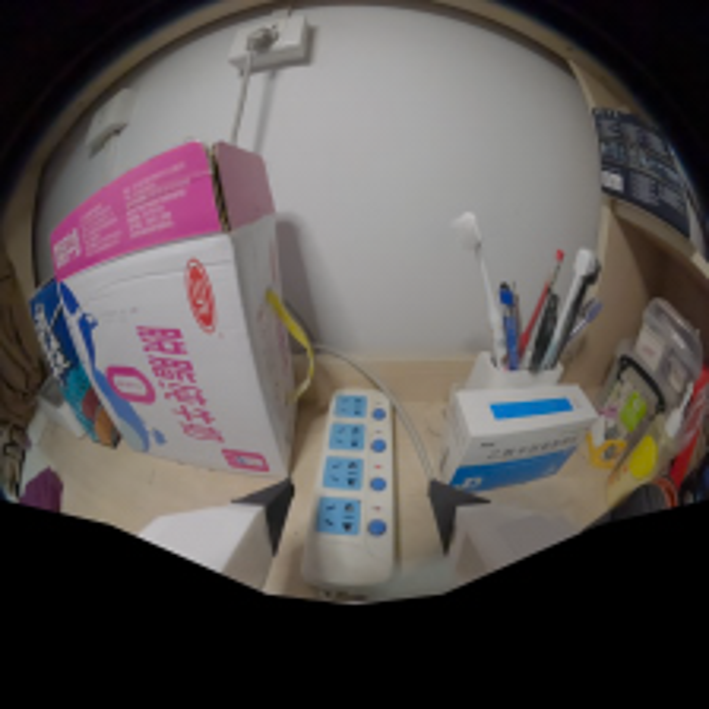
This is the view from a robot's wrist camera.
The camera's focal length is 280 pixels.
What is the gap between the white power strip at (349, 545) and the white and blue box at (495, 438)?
around 44mm
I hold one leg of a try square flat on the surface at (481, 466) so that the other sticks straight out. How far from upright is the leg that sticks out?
around 90 degrees
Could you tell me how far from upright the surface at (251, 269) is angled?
around 0 degrees
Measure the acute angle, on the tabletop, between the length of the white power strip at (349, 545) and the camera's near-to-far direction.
around 3 degrees
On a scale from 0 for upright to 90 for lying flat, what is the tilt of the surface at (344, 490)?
around 88 degrees
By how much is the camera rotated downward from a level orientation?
around 35 degrees
